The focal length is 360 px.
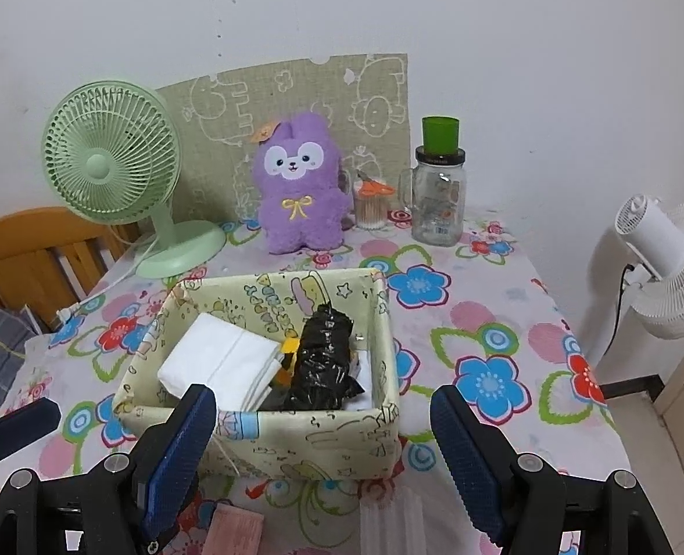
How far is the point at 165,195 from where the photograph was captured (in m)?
0.44

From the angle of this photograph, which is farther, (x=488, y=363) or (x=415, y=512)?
(x=488, y=363)

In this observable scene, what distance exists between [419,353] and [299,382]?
14.0 cm

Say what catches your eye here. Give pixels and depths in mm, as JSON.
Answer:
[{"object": "crumpled black bag", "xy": [322, 364], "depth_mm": 268}, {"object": "cartoon-print fabric box", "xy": [302, 446], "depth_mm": 204}, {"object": "purple plush", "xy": [302, 184], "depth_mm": 501}, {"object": "folded white cloth", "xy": [221, 359], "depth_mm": 242}, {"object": "desk", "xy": [511, 318], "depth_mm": 380}]

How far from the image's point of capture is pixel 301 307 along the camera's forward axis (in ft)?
1.07

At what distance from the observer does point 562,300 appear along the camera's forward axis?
736mm

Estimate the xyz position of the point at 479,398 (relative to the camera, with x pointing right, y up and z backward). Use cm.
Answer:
(12.8, -10.9, -29.8)

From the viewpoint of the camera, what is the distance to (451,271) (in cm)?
46.5

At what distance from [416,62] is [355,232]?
0.995 ft

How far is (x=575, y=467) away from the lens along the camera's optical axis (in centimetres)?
22.3

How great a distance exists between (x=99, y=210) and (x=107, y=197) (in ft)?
0.10

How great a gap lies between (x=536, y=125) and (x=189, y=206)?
66.7 cm

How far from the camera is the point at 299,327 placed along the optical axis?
1.105ft

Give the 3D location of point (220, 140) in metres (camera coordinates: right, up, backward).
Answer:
(-0.211, 0.245, -0.575)

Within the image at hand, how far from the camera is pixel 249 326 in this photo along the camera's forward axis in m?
0.34

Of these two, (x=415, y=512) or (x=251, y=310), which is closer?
(x=415, y=512)

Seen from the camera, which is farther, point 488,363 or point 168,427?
point 488,363

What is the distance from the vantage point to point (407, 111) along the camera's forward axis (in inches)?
21.29
